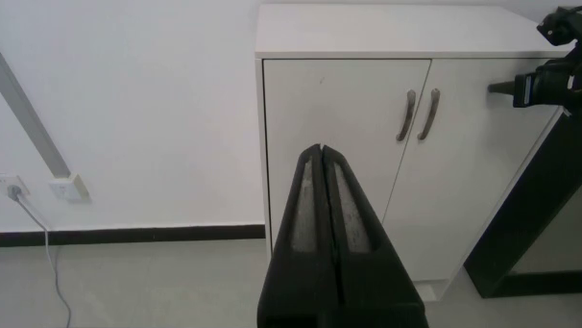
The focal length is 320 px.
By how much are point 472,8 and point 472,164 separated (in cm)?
34.5

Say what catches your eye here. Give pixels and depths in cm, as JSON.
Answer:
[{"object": "cabinet", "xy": [375, 31], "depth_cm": 52.4}]

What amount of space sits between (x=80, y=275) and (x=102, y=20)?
81.3 centimetres

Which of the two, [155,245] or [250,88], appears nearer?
[250,88]

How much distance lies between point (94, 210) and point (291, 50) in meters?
0.913

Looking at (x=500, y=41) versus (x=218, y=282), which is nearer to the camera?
(x=500, y=41)

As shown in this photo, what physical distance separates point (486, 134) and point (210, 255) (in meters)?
0.900

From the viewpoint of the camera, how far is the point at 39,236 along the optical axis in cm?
107.1

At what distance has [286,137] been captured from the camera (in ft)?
1.725

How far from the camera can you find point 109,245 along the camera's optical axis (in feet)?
3.632

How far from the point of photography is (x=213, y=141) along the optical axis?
87.7 centimetres

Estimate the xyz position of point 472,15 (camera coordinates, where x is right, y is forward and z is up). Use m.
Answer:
(0.358, 0.621, 0.292)

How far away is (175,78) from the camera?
0.757 m

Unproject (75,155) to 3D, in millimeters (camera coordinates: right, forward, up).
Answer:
(-599, 879, 24)

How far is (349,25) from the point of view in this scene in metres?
0.546

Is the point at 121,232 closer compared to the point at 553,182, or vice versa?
the point at 553,182

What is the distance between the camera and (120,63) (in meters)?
0.728

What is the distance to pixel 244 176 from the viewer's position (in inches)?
38.09
